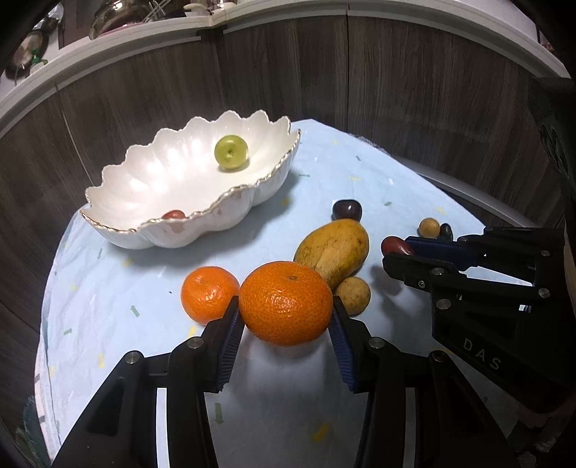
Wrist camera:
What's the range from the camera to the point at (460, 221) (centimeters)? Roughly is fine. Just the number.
20

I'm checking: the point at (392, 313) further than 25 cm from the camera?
no

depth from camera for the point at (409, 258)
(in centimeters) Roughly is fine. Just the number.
12

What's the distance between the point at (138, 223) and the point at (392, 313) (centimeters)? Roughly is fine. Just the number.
29

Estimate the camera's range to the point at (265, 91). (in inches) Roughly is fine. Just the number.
19

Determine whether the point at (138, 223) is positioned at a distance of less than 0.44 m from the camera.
yes

